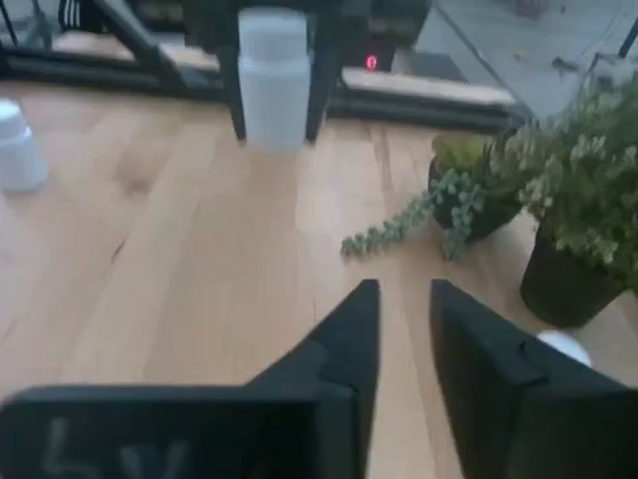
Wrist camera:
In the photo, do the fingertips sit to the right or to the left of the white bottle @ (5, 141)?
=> right
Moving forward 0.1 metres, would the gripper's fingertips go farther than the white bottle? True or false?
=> false
